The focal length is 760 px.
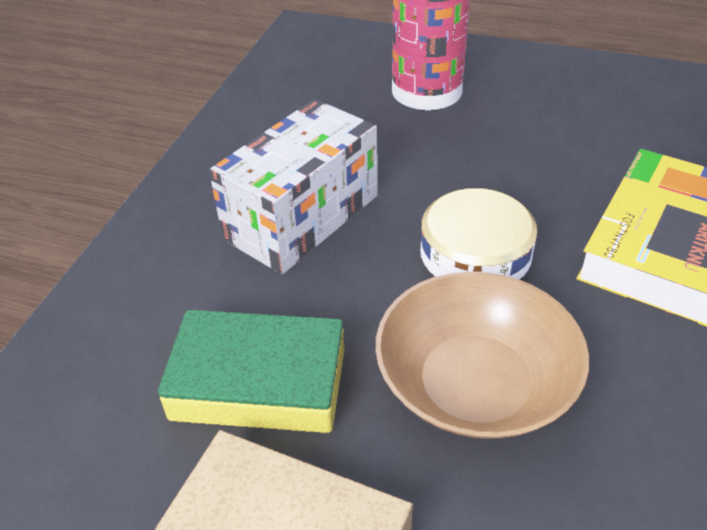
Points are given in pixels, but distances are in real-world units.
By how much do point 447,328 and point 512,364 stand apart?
1.97 inches

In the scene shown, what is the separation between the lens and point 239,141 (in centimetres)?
70.6

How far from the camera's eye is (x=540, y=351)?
1.663 feet

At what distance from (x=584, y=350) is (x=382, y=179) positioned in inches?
10.02

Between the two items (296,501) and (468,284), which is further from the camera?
(468,284)

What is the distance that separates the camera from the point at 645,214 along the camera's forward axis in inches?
22.63

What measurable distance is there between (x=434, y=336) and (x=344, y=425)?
0.09m

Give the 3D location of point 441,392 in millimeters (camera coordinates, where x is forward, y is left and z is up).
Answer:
(495, -57, -83)

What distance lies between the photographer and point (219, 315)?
1.679ft

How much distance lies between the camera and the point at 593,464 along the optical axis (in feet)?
1.51

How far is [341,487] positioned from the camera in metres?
0.42

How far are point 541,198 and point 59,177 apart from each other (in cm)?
165.9

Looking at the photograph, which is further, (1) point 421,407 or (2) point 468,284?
(2) point 468,284

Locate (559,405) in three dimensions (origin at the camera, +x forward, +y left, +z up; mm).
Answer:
(458, -124, -85)

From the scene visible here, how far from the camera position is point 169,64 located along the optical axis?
7.866 feet

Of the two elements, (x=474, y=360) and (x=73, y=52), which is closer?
(x=474, y=360)

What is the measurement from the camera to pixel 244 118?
0.73 meters
